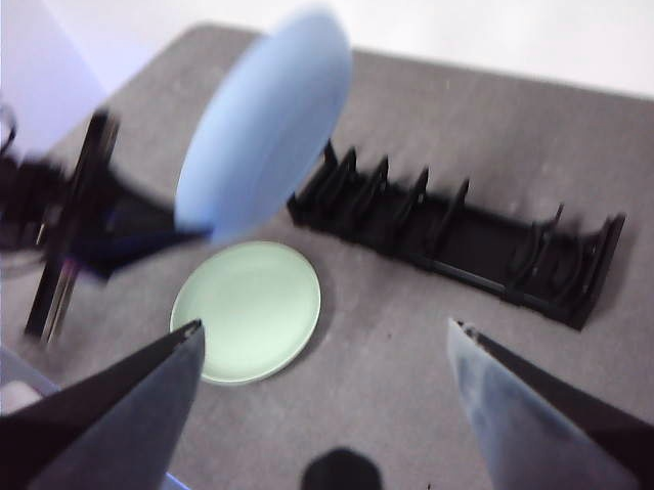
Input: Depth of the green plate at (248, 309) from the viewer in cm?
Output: 62.0cm
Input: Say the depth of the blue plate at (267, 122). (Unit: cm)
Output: 34.4cm
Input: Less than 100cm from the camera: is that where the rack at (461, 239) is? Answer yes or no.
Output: yes
